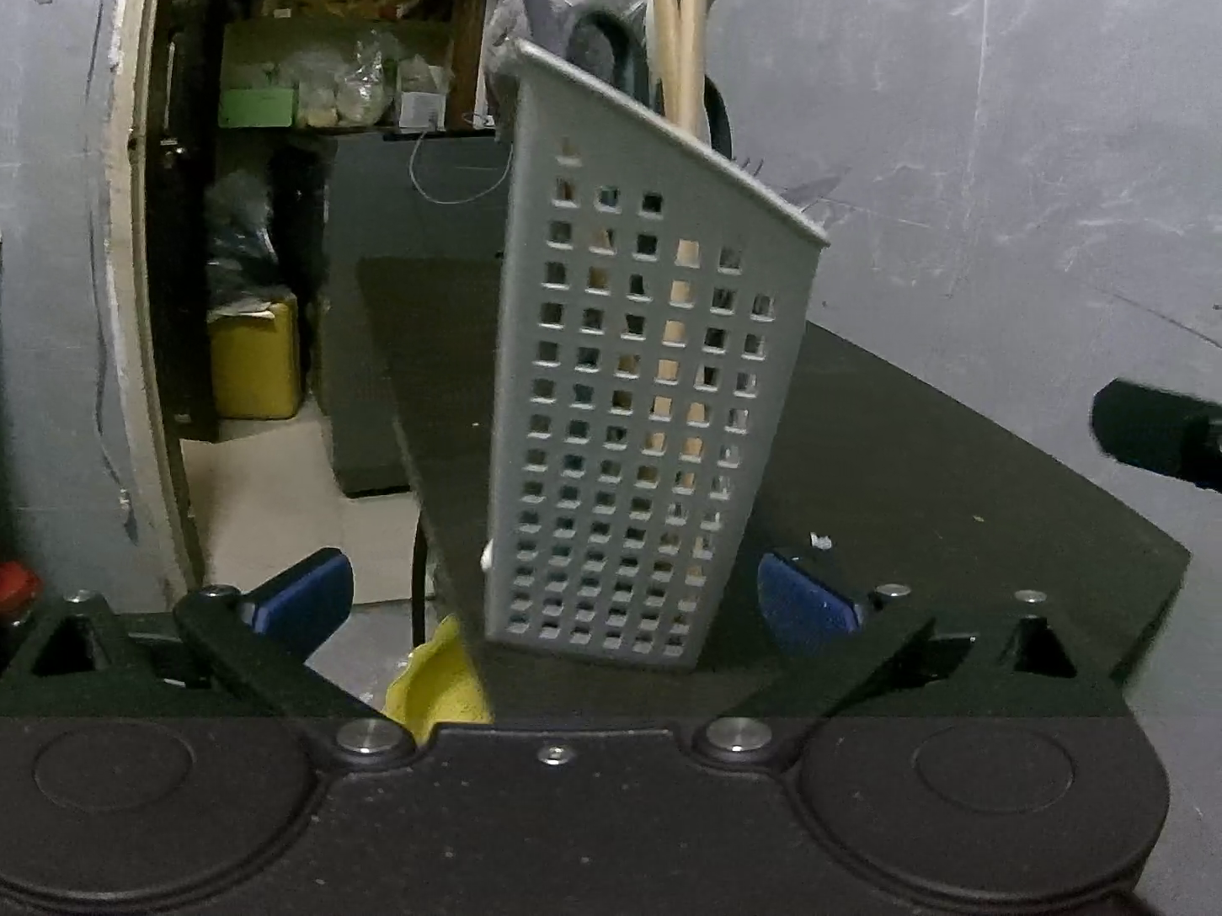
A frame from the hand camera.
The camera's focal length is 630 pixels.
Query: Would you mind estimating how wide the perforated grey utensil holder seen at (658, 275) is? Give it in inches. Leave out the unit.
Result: 2.9
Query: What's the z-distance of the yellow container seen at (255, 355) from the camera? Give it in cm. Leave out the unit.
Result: 170.4
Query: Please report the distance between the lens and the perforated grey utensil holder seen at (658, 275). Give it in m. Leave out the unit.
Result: 0.144
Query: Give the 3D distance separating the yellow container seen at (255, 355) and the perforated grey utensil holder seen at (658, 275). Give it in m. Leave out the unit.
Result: 1.802
